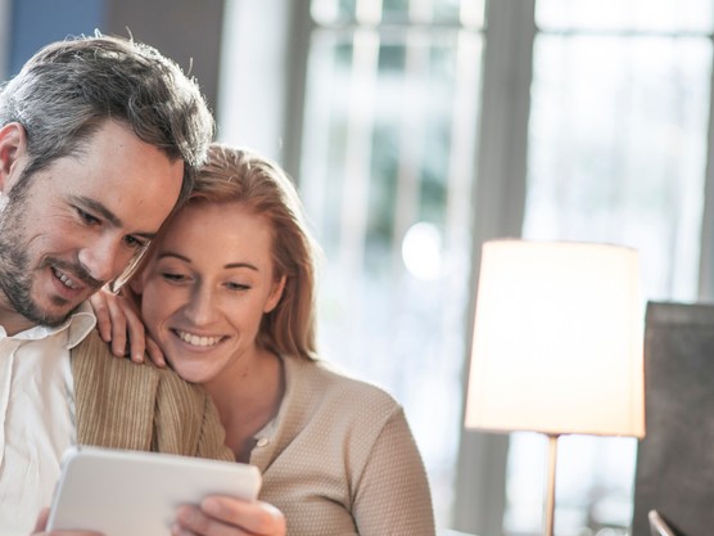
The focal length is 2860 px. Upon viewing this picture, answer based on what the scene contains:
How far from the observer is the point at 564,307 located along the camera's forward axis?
459cm

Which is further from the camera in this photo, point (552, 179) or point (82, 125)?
point (552, 179)

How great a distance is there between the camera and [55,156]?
3974 mm

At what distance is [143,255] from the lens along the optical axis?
4.42m

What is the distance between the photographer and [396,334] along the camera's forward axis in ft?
31.6

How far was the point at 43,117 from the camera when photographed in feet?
13.2

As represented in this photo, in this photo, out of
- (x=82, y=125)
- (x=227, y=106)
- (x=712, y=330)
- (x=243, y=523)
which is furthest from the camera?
(x=227, y=106)

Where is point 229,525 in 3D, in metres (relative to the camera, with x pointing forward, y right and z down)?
(2.87, -0.13, 0.26)

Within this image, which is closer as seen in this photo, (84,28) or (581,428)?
(581,428)

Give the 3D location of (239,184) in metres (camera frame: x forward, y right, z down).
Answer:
(4.46, -0.18, -0.13)

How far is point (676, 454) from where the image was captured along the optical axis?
5000 millimetres

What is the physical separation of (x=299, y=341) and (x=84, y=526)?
1.87 metres

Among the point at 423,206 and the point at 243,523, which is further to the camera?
the point at 423,206

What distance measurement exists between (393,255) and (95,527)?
6850mm

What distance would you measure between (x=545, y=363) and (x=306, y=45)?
5240 millimetres

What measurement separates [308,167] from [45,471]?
232 inches

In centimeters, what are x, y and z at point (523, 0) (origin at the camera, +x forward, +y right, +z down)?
(956, 55, -89)

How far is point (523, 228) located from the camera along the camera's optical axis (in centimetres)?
954

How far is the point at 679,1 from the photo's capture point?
9537 millimetres

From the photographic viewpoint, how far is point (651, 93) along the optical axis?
9597mm

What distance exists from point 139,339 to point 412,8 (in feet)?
18.5

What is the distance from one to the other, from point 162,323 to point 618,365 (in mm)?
772

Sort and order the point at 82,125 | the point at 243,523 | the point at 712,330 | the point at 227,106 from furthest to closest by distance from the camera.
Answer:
1. the point at 227,106
2. the point at 712,330
3. the point at 82,125
4. the point at 243,523
